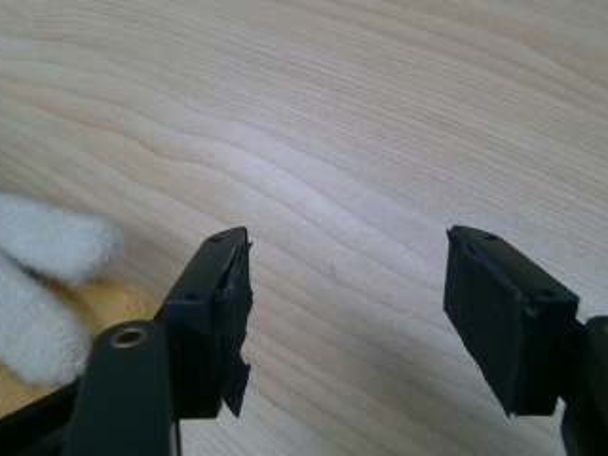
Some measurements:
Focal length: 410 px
Point (52,23) and point (8,341) differ in depth, and the closer of them is point (8,341).
Point (500,251) appears at a camera distance of 82 mm.
Between point (272,422) and point (557,120), the more distant from the lens is point (557,120).
The depth of point (369,342) is 137 mm.
The depth of point (605,189) is 148 mm.
